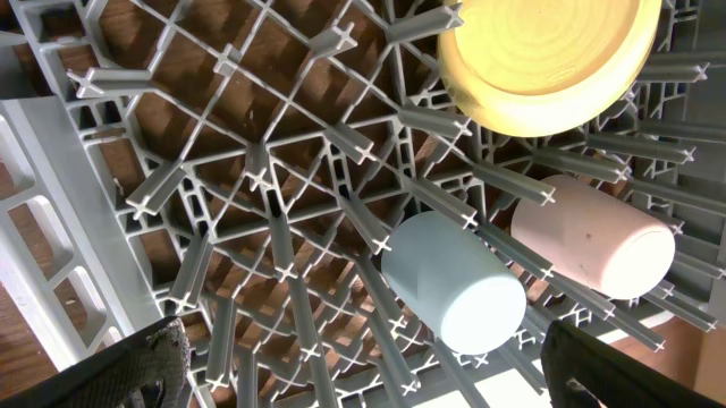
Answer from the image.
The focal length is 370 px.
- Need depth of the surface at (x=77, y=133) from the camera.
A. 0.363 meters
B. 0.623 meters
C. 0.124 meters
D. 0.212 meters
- D.
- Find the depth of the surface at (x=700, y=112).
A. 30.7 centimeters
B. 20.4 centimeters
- A.
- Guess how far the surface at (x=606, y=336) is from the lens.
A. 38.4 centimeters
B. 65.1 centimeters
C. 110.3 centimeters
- A.
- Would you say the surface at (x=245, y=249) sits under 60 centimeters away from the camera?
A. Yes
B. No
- A.
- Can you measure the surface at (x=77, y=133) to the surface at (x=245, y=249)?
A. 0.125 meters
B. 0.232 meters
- A.
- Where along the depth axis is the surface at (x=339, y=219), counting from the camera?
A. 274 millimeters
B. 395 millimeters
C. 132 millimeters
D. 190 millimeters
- A.
